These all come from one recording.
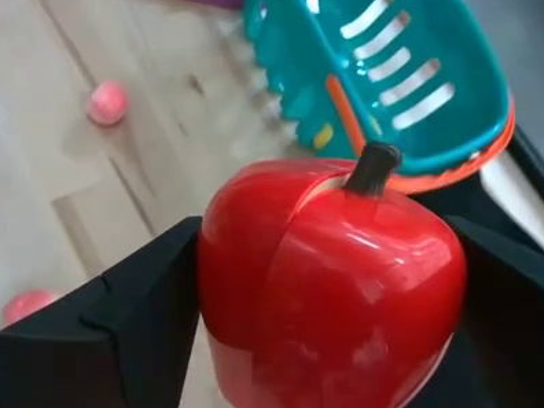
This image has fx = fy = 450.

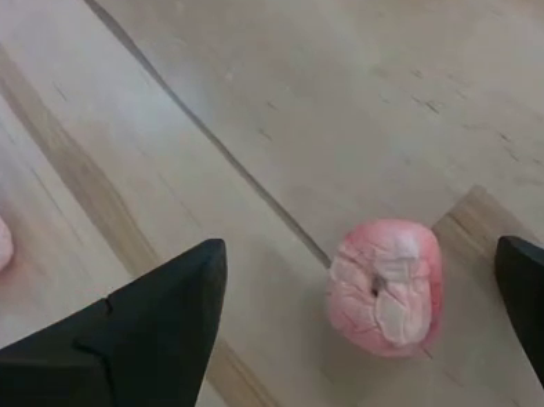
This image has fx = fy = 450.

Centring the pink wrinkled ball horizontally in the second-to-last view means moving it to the right.
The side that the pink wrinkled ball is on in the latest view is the right.
